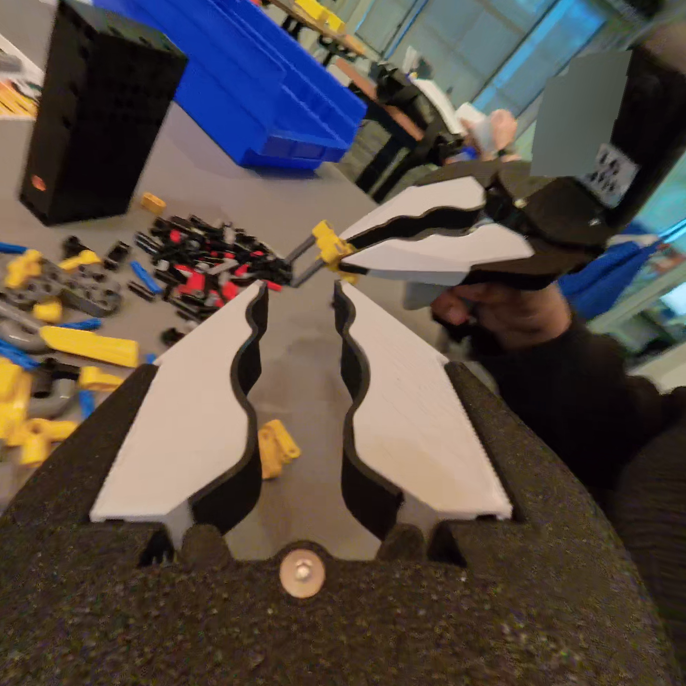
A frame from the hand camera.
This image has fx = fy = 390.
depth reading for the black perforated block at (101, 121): 17.2 centimetres
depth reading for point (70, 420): 14.8 centimetres
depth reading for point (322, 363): 27.9 centimetres
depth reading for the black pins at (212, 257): 26.6 centimetres
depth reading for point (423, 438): 7.9 centimetres
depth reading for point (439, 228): 23.6 centimetres
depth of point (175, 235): 25.4 centimetres
